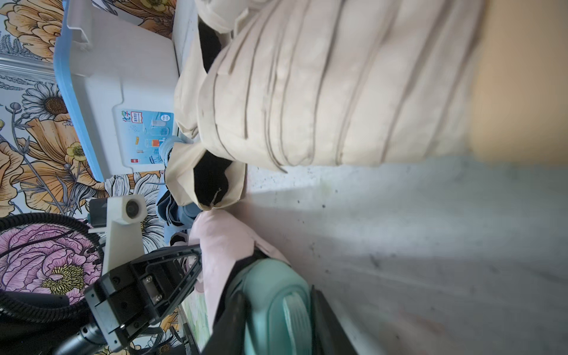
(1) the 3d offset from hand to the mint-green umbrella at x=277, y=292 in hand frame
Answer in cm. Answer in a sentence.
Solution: I can touch the mint-green umbrella at x=277, y=292 with my fingertips by moving 0.1 cm left, 1.8 cm up and 1.0 cm back.
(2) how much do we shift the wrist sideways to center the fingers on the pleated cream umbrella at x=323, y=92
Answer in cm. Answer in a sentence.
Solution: The side-to-side move that centers the gripper on the pleated cream umbrella at x=323, y=92 is 1.2 cm right.
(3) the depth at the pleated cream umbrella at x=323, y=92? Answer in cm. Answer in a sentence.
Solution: From the viewpoint of this photo, the pleated cream umbrella at x=323, y=92 is 5.8 cm away.
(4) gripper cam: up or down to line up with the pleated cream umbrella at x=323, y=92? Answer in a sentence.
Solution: To aim directly at the pleated cream umbrella at x=323, y=92, the end effector must shift, in its own camera frame, up.
